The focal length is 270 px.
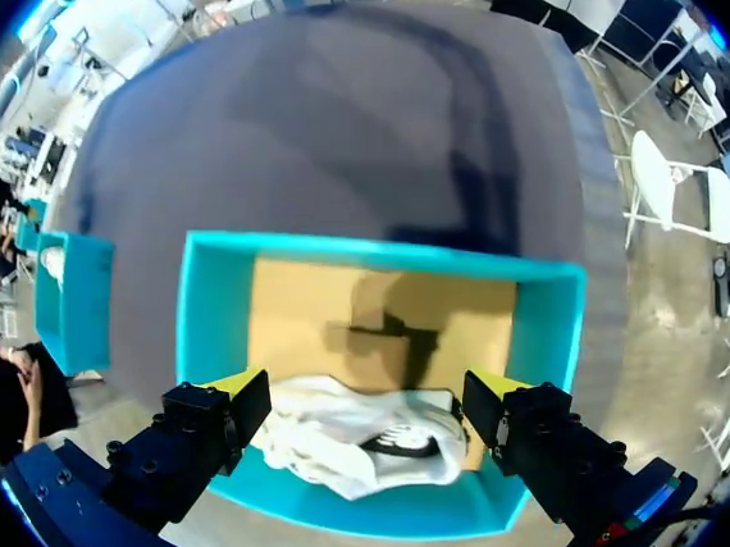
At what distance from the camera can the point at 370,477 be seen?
20.1 centimetres

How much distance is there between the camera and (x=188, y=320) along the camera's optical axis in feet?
0.74

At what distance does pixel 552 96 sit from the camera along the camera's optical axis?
332mm

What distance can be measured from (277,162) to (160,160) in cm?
30.5

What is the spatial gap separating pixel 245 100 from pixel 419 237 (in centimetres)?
40.9

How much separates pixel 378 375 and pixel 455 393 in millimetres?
104

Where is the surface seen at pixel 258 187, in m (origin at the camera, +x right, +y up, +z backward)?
(-0.161, 0.129, -0.372)

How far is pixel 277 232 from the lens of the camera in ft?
1.19

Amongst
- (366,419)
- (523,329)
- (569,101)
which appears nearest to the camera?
(366,419)

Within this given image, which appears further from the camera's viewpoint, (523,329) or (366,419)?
(523,329)

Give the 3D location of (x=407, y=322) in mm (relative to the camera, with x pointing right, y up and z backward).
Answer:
(53, -60, -328)

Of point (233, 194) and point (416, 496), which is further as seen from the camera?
point (233, 194)

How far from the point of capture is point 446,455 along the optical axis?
203 millimetres

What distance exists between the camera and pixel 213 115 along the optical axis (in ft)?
1.32

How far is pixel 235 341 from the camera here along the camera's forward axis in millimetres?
316

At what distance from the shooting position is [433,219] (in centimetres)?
33.9

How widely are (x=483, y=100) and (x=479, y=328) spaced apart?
1.168 ft
